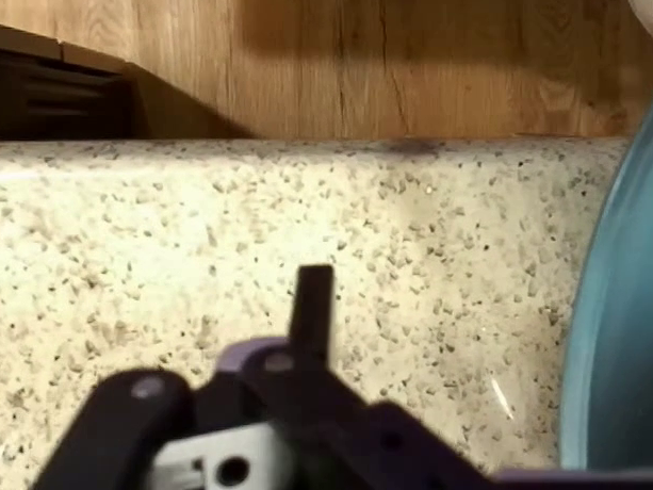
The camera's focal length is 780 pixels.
Would you say the surface at [312, 136] sits under 2m away from the camera? Yes
What's farther from the viewpoint: the surface at [495, 28] or the surface at [149, 203]? Reply in plain English. The surface at [495, 28], it's more distant.
Which one is more in the foreground, the surface at [94, 54] or the surface at [48, 201]? Reply in plain English. Pretty sure it's the surface at [48, 201].
Depth reading at the surface at [609, 116]? Reply in plain English. About 1.081m from the camera.
What depth does the camera see the surface at [534, 113] at? Reply in plain English. Around 1.086m.
